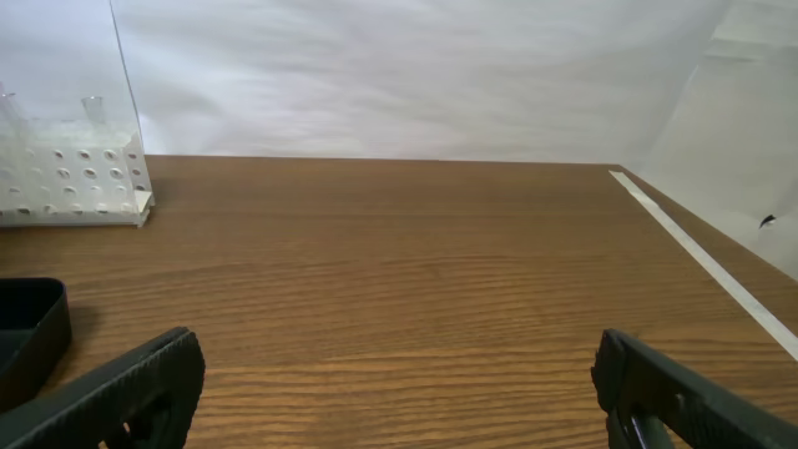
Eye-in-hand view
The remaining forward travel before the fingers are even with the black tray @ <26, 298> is 15.0 centimetres.
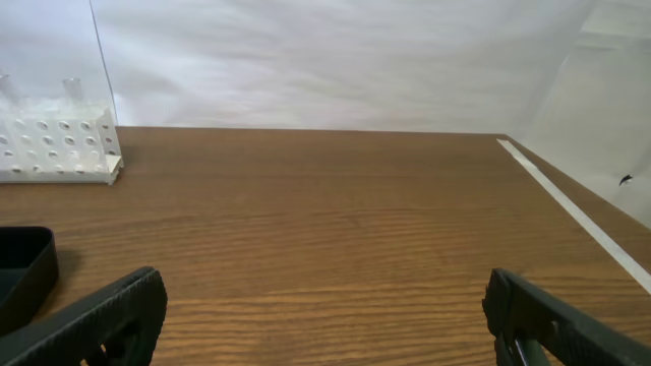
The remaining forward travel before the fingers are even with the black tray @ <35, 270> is 11.9 centimetres.
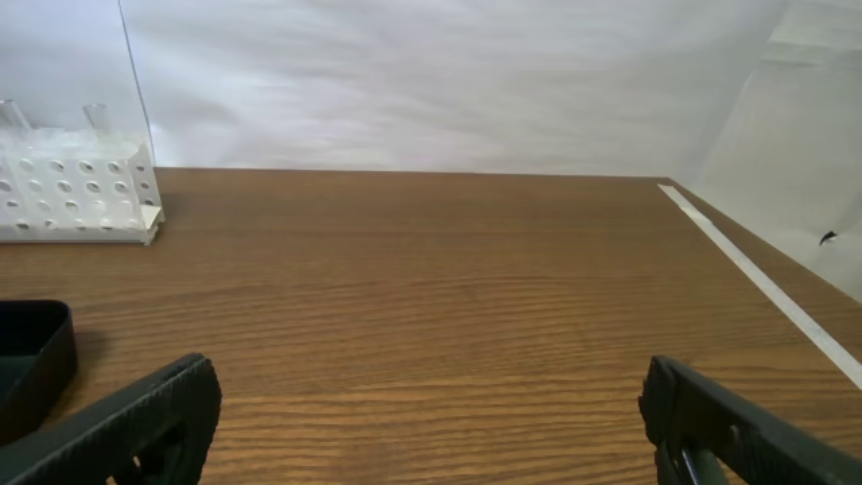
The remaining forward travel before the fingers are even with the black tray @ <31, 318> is 15.1 centimetres.
